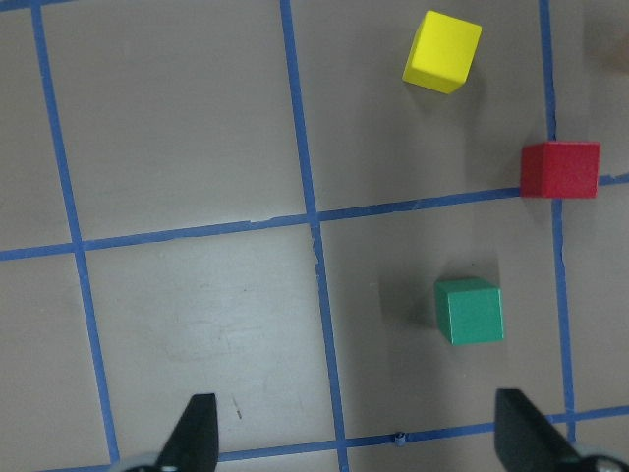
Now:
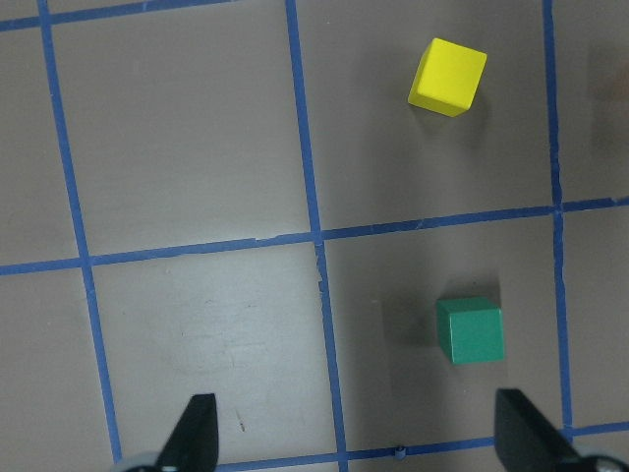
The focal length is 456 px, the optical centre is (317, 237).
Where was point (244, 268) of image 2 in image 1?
[239, 252]
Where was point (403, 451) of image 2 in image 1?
[403, 438]
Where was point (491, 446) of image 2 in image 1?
[492, 433]
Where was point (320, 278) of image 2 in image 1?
[317, 261]
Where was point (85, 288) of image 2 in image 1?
[79, 274]
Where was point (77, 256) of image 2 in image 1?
[69, 241]
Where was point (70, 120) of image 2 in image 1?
[62, 103]
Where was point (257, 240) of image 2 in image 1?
[251, 222]
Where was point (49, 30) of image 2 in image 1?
[39, 12]
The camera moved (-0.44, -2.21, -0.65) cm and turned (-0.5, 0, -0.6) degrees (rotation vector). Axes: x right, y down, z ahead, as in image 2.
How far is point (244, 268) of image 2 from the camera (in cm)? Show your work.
Same point in image 1: (239, 252)
Lens distortion: small
With the camera's turn undone = (239, 252) rotated by (0.5, 0, 0.6) degrees = (239, 247)
Shift in y = 247 - 268 = -21 px
Pixels from centre = 247 - 237 = 10 px
Depth = (focal length * move down - pixels from centre * move ahead) / shift = (456 * (-2.21) - 10 * (-0.65)) / (-21) = (-1007.76 - (-6.5)) / (-21) = -1001.26 / (-21) = 47.7 cm
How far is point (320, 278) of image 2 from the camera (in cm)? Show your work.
Same point in image 1: (317, 261)
Lens distortion: small
With the camera's turn undone = (317, 261) rotated by (0.5, 0, 0.6) degrees = (317, 257)
Shift in y = 257 - 278 = -21 px
Pixels from centre = 257 - 237 = 20 px
Depth = (focal length * move down - pixels from centre * move ahead) / shift = (456 * (-2.21) - 20 * (-0.65)) / (-21) = (-1007.76 - (-13)) / (-21) = -994.76 / (-21) = 47.4 cm
